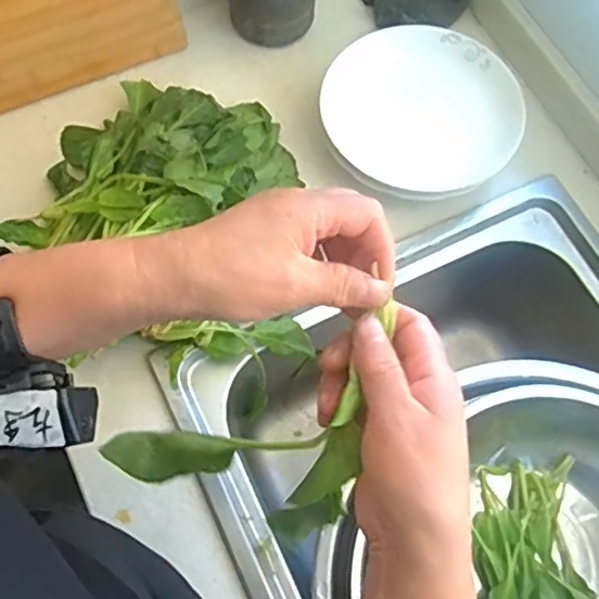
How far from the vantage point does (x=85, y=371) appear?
1.955 ft

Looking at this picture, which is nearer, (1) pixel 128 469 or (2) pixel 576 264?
(1) pixel 128 469

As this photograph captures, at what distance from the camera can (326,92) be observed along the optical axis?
0.656 meters

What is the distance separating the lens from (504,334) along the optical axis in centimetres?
80.1

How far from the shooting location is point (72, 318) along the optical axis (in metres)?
0.307

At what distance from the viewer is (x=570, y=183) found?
26.94 inches

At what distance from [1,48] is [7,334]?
45.5 cm

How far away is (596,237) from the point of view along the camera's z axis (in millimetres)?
659

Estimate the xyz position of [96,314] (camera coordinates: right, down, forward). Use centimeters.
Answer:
(-9.5, 0.7, 30.6)

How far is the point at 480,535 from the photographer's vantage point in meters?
0.602

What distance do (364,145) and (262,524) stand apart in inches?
14.34

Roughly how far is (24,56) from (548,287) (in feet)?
2.027

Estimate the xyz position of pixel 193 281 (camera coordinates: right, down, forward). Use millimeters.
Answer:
(-49, -8, 301)

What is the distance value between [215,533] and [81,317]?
30.4cm

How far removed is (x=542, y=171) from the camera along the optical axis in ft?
2.286

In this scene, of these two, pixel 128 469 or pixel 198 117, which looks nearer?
pixel 128 469

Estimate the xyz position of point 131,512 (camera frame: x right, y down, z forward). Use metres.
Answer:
(-0.141, 0.178, 0.548)

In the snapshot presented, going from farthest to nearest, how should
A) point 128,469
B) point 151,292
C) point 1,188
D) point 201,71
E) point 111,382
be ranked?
point 201,71, point 1,188, point 111,382, point 128,469, point 151,292

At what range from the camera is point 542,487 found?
61.6 cm

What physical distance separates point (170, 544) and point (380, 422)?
0.304 meters

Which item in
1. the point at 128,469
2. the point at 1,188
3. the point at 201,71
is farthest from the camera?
the point at 201,71

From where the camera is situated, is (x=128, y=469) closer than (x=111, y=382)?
Yes

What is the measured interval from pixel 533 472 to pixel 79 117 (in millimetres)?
579
